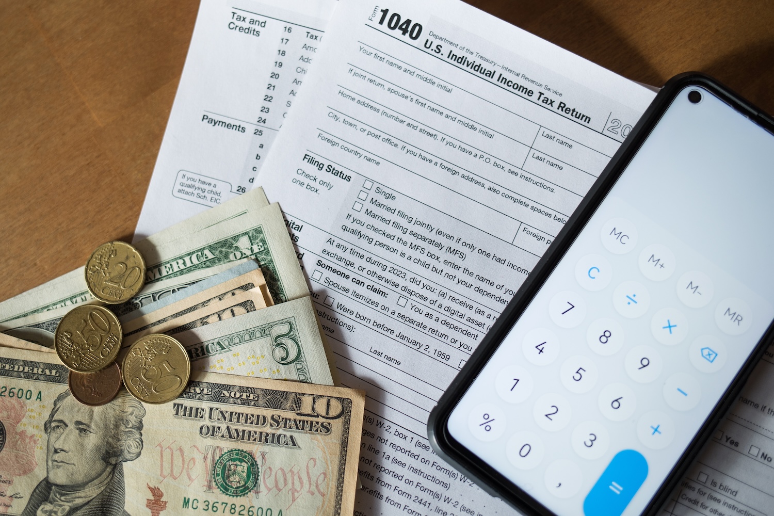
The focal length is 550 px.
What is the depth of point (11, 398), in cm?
19.2
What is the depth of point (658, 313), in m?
0.170
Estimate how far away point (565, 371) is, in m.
0.168
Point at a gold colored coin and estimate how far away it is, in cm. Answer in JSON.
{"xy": [156, 369], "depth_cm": 19.1}
